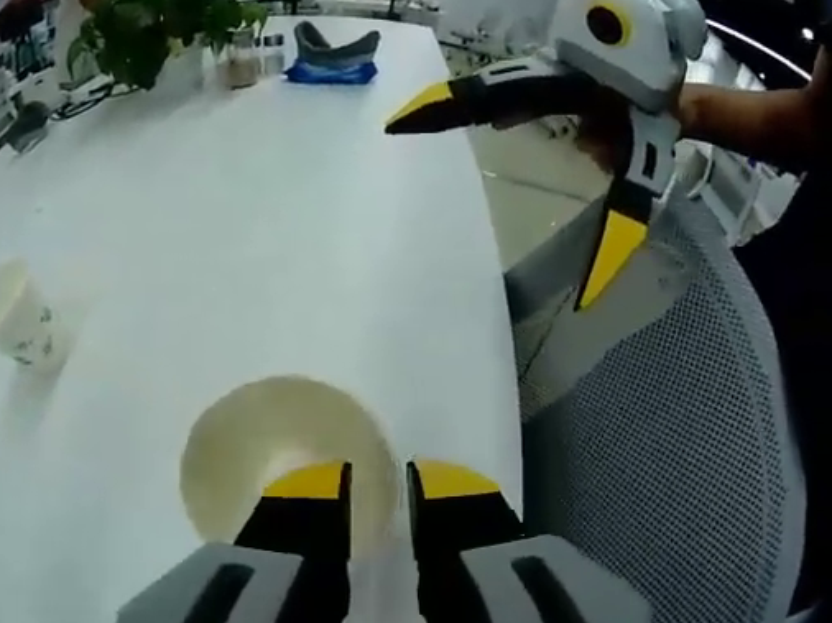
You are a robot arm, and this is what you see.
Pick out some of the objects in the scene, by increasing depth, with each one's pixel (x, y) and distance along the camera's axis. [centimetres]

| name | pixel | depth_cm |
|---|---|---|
| glass jar | [242, 64] | 53.3 |
| blue gray pouch | [318, 61] | 55.2 |
| glass jar | [273, 61] | 59.4 |

